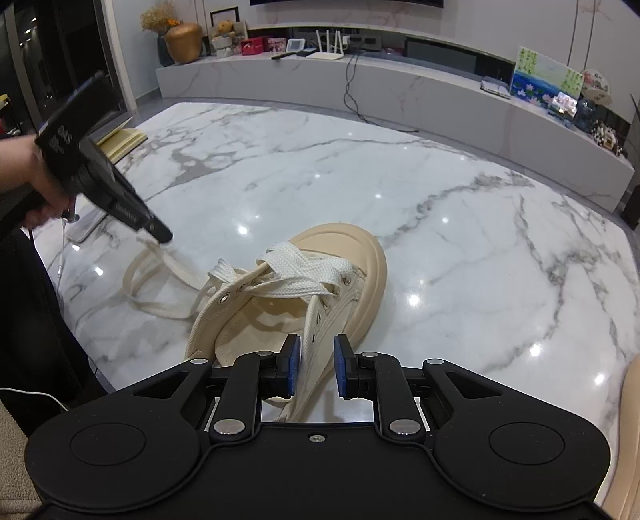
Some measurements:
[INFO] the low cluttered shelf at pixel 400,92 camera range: 1.28 metres
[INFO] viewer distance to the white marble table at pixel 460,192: 0.38 metres
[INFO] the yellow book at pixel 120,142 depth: 0.52 metres
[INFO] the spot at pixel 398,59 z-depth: 1.35 metres
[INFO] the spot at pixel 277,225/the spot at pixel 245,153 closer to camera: The spot at pixel 277,225
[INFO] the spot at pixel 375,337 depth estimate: 0.25 metres
